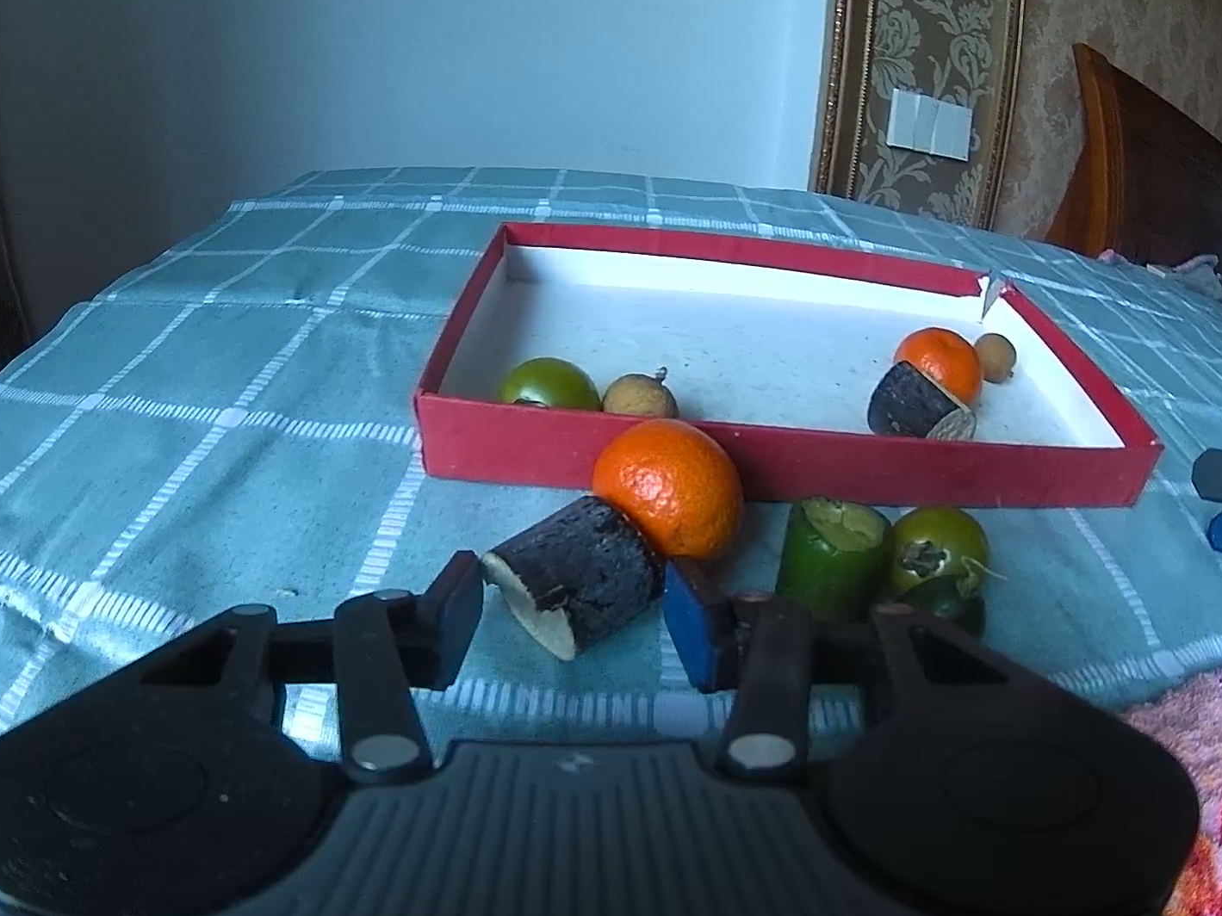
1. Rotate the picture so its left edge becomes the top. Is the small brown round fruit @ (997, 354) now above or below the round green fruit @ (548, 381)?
below
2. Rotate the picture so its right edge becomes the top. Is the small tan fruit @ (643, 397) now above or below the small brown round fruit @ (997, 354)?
below
